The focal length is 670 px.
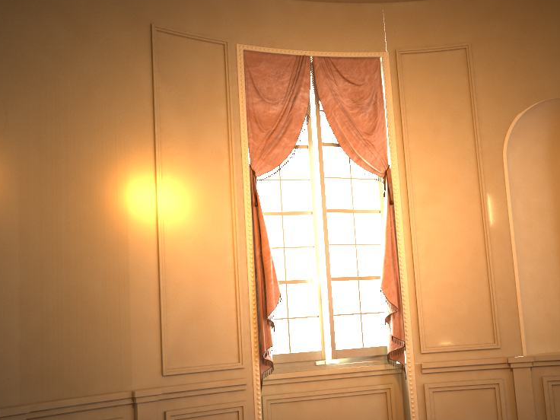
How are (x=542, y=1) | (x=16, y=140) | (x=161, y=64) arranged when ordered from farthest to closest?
(x=542, y=1) → (x=161, y=64) → (x=16, y=140)

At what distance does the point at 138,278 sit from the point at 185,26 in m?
2.18

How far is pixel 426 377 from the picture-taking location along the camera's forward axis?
5.78 meters

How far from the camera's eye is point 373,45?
20.8ft

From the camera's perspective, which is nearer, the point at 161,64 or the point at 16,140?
the point at 16,140

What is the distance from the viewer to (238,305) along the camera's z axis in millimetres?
5572

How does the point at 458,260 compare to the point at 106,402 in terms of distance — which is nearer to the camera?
the point at 106,402

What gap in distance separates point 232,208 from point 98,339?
1536mm

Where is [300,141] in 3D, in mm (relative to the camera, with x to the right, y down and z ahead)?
(198, -629, 6290)

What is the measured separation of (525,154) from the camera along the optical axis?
20.5 ft

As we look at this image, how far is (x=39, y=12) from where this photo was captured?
4.99 m

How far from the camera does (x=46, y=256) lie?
4.70 meters

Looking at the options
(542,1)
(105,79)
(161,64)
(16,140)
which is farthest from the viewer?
(542,1)

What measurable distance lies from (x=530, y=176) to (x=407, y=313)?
1.79m

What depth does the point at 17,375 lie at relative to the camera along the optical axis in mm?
4385

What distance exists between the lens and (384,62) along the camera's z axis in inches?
248

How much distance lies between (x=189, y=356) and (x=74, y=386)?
93 centimetres

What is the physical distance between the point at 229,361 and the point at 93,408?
114cm

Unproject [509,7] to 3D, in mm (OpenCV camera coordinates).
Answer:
(2126, -1881, 6180)

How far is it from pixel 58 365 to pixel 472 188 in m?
3.72

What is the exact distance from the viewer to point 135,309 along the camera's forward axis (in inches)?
201

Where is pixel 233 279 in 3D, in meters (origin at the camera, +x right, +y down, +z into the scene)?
(-0.38, 0.58, 5.61)

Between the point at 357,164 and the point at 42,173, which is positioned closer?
the point at 42,173
